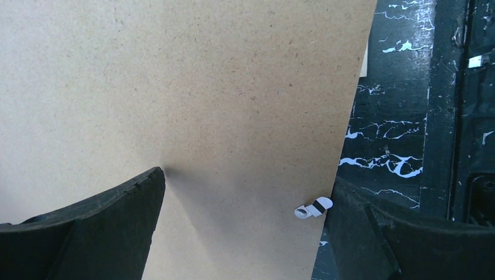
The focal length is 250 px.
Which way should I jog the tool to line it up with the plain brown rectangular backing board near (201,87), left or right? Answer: Left.
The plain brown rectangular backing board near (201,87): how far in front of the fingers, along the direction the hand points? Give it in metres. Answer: Approx. 0.012 m.
